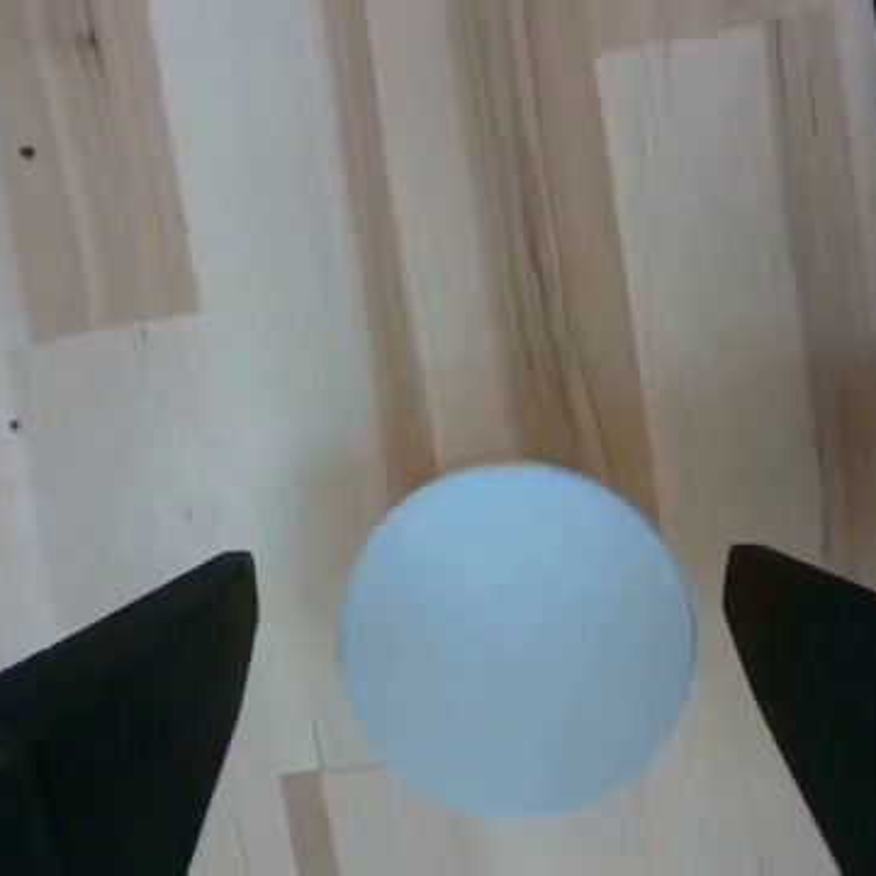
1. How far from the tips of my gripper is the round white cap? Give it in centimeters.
1.6 cm
